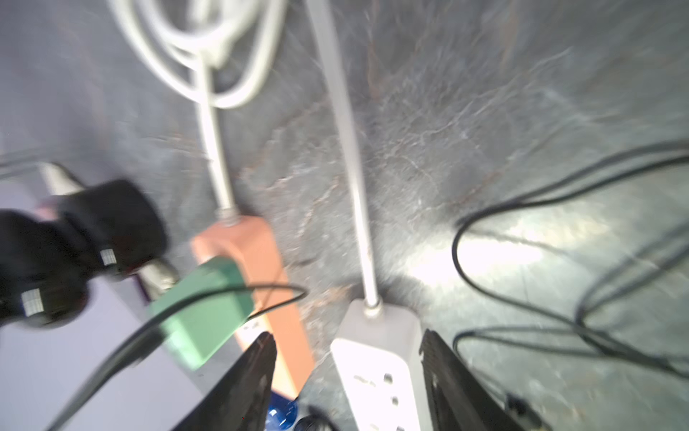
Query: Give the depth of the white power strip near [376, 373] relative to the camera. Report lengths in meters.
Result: 0.144 meters
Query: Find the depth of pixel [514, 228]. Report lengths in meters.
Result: 0.106 meters
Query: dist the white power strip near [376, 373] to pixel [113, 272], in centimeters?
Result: 25.6 centimeters
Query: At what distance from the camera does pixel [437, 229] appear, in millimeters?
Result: 122 millimeters
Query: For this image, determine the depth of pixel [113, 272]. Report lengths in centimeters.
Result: 22.9 centimeters
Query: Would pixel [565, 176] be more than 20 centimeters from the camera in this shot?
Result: No
